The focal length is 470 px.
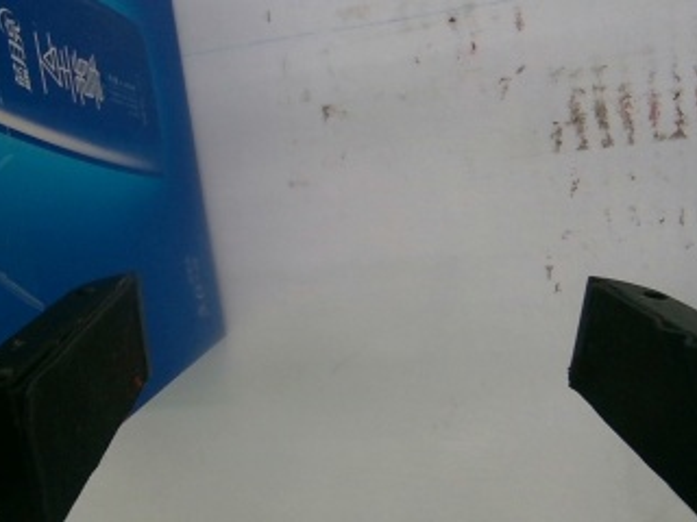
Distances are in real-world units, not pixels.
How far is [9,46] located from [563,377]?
28.3 cm

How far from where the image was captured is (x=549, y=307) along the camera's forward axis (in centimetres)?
26.0

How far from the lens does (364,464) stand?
0.282 metres

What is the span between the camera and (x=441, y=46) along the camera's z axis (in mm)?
244

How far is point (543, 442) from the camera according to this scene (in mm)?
273

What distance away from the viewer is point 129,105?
190mm

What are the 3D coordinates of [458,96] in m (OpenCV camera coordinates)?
(0.056, -0.084, 0.247)

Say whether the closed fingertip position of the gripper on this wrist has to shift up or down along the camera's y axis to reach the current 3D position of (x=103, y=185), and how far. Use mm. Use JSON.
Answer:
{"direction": "up", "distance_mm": 35}

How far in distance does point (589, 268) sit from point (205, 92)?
225mm

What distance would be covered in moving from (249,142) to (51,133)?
0.415ft

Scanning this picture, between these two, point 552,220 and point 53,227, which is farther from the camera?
point 552,220

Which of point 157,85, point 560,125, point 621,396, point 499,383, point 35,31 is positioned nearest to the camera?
point 621,396

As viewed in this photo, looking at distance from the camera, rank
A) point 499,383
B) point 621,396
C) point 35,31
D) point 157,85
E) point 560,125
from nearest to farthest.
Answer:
point 621,396 → point 35,31 → point 157,85 → point 560,125 → point 499,383

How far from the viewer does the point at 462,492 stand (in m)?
0.281

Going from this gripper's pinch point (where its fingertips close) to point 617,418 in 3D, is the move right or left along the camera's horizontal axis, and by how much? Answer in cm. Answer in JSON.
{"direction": "right", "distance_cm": 4.6}

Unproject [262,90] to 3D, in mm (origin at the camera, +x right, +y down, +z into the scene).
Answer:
(-47, -93, 253)

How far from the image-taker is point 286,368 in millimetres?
277

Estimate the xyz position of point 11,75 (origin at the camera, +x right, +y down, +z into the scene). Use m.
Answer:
(-0.095, -0.053, 0.126)

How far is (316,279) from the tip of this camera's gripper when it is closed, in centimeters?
15.4

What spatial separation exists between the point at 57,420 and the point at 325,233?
204mm

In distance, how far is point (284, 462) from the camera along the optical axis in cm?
28.6

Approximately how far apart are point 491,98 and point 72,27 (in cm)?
19.0

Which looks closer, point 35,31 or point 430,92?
point 35,31

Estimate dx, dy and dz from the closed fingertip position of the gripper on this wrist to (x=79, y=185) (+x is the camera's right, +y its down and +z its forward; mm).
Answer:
(-91, -33, 38)

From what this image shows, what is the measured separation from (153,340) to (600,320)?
16.6 centimetres

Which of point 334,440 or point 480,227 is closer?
point 480,227

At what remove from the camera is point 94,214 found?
6.27 inches
